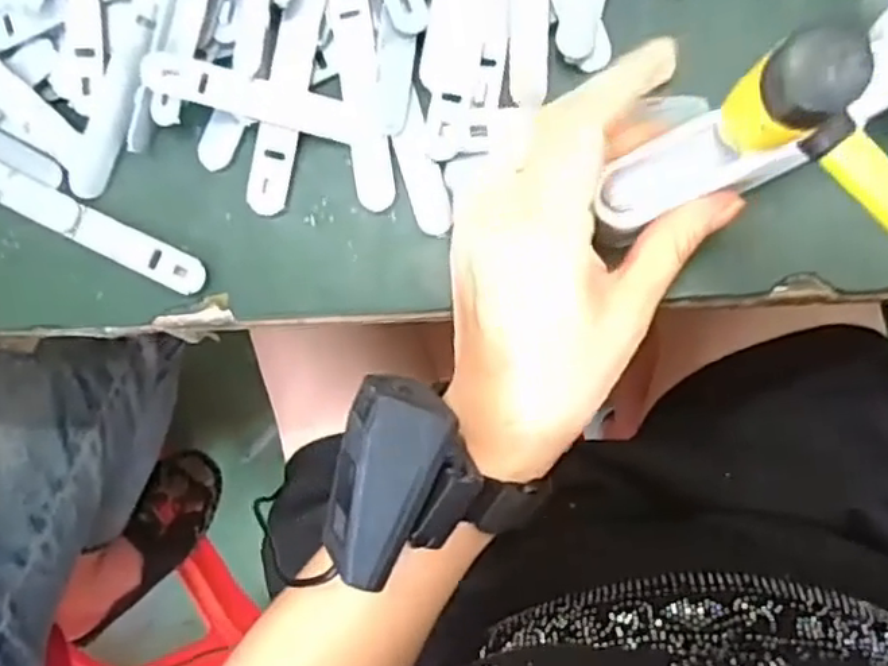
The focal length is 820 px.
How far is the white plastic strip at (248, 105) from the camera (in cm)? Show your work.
Edge pixels: (140, 77), (381, 122)
Physical size: about 9.6 cm
Size in the image = sqrt((381 - 140)^2 + (122 - 77)^2) = 245 px
Distance from the camera = focal length * physical size / size in the image = 820 * 9.6 / 245 = 32.1 cm
